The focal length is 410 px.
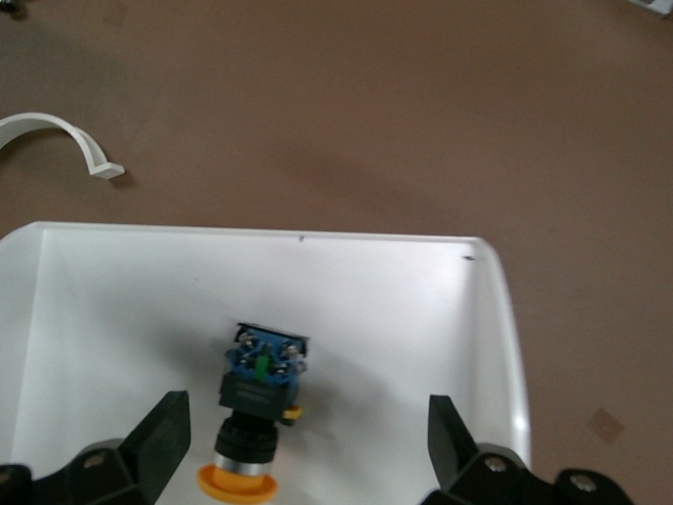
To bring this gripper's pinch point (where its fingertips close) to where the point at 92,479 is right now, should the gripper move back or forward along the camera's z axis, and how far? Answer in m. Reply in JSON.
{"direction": "back", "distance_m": 0.065}

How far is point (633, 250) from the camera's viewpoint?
413 mm

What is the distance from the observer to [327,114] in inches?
17.55

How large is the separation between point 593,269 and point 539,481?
0.375m

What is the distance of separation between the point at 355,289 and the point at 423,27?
0.362 m

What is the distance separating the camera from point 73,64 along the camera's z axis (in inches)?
18.49

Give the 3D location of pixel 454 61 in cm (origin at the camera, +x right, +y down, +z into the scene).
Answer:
(12.7, -21.1, 44.2)

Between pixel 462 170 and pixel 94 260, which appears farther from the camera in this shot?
pixel 462 170

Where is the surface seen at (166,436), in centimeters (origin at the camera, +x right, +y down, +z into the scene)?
(-5.5, 5.8, 13.0)

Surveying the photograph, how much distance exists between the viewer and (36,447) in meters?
0.223

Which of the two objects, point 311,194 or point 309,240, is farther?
point 311,194

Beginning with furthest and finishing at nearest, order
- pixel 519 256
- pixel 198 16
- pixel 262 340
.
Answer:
pixel 198 16
pixel 519 256
pixel 262 340

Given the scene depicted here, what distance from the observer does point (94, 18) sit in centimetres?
47.3

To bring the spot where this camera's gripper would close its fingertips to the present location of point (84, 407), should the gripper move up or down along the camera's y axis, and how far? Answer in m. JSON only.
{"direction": "down", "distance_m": 0.029}

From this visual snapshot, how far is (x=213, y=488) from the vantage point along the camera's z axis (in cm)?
19.4

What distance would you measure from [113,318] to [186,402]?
115 mm

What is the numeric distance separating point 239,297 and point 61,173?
368mm

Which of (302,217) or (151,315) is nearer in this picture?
(151,315)

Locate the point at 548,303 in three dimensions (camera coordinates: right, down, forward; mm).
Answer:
(214, 51, 414)

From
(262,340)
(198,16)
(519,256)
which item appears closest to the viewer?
(262,340)

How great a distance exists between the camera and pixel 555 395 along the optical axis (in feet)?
1.332

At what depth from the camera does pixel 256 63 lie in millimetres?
456

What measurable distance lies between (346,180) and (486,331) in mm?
269

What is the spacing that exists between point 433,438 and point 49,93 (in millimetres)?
554

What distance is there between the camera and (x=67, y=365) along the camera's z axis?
23.2cm

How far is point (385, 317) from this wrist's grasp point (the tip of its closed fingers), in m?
0.072

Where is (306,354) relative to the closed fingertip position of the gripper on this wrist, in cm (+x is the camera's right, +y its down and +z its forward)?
(-0.7, -0.5, 6.1)
